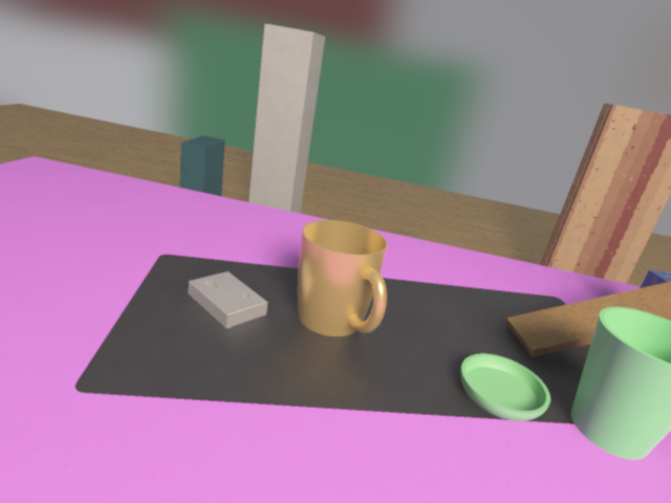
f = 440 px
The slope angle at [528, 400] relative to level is 0 deg.
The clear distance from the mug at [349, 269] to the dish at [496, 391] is 73 mm.
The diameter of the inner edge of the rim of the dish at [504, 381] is 61 mm.
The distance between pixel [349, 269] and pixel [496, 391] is 148 mm.
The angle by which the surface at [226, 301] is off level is 0 deg.
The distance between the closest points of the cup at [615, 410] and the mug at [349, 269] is 146 mm.
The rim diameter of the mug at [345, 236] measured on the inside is 70 mm.
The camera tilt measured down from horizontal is 24 deg.
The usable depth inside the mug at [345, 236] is 77 mm.
